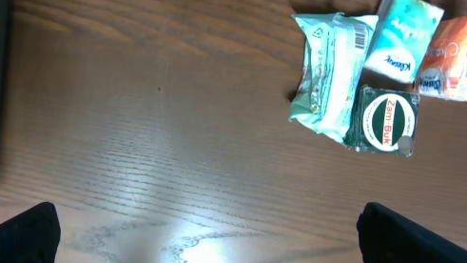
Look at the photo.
Q: To line the hand up with the teal packet at (338,34), how far left or right, and how far up or down?
A: right 0.12 m; up 0.01 m
Q: What about the orange packet at (452,67), within 0.5 m of the jaw tips? True or false?
A: true
Q: Is the teal packet at (338,34) beyond where the jaws end up after a 0.38 m advance along their pointing direction? True or false?
A: false
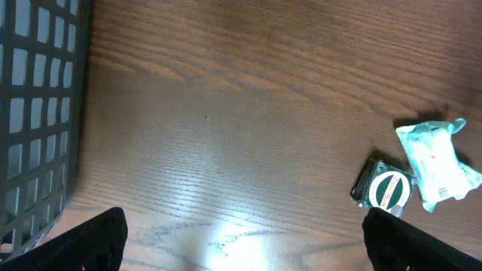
Q: What about the teal packet at (447,177), within 0.1 m of the jaw tips? True or false?
A: false
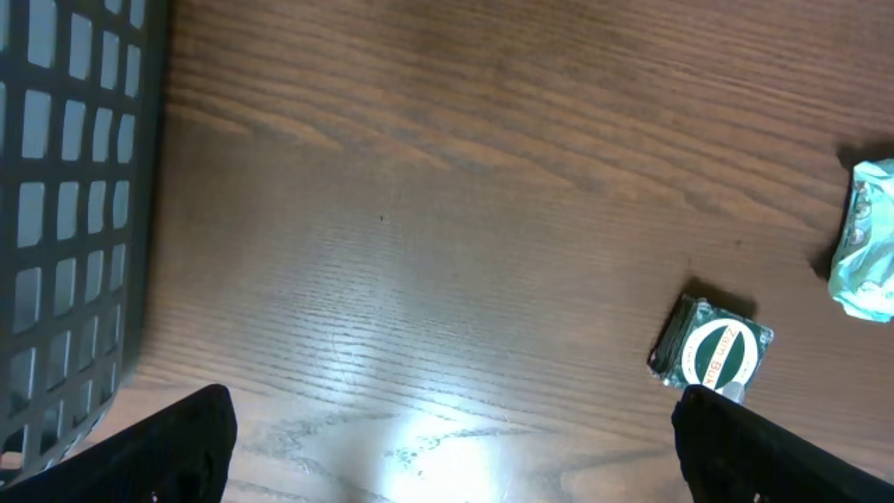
Q: What about the teal packet at (861,280), within 0.6 m of the jaw tips? True or false?
A: true
